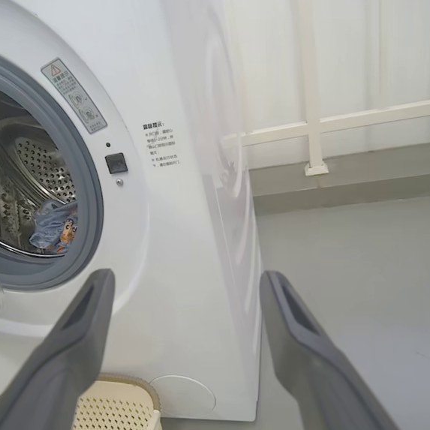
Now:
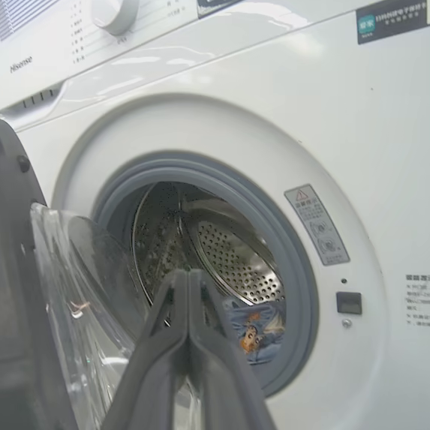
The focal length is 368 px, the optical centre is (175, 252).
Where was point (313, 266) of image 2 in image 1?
[82, 136]
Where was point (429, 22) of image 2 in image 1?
out of view
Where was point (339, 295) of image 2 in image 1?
[108, 158]
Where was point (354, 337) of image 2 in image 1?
[127, 192]
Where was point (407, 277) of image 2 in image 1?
[143, 127]
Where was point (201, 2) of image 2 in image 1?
out of view
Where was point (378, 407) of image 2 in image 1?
[154, 244]
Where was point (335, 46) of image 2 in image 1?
out of view
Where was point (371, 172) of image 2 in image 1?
[96, 36]
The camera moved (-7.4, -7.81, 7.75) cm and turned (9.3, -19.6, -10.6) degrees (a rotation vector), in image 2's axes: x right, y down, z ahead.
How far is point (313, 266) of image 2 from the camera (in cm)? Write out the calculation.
Same point in image 1: (82, 136)
Lens distortion: small
With the camera's turn undone = (82, 136) rotated by (-9.3, 19.6, 10.6) degrees = (227, 198)
Disparity in x = 227 - 313 = -86 px
Pixels from centre = 227 - 175 = 52 px
Depth = (focal length * move right - pixels from centre * move ahead) / disparity = (368 * (-7.4) - 52 * 7.75) / (-86) = (-2723.2 - 403) / (-86) = -3126.2 / (-86) = 36.4 cm
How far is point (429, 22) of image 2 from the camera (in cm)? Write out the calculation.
Same point in image 1: out of view, so can't triangulate
Estimated depth ~ 23.8 cm
